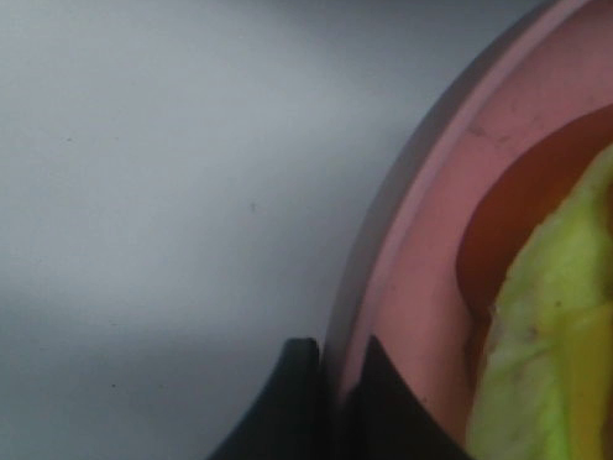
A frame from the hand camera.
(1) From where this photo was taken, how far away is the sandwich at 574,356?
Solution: 11.6 cm
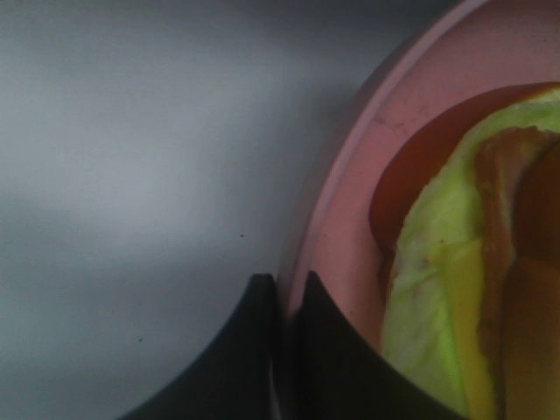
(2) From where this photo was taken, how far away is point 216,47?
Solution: 20.8 cm
